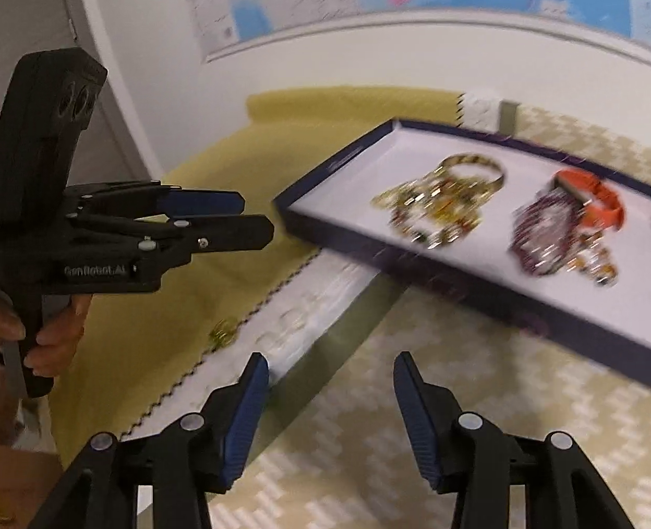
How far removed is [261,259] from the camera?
24.0 centimetres

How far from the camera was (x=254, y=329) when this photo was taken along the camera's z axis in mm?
191

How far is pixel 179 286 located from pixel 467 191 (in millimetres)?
236

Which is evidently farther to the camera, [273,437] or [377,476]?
[273,437]

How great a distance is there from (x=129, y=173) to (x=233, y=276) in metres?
1.321

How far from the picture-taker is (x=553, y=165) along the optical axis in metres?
0.228

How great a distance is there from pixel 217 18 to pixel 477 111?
1.811ft

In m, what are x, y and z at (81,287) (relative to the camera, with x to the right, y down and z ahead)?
(-0.097, 0.008, 0.100)

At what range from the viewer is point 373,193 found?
26.7 centimetres

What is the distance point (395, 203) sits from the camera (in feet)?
0.798

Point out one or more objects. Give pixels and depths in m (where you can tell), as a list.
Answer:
- orange wristband [593, 202]
- patterned beige cloth [380, 492]: 0.110 m

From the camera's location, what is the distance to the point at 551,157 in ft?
0.744

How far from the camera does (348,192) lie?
27.6 centimetres

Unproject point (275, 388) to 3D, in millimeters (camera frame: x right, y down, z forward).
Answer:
(-26, 65, 159)

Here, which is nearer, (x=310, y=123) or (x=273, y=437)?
(x=273, y=437)

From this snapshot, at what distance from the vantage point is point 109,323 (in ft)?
0.736

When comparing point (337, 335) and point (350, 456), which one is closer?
point (350, 456)
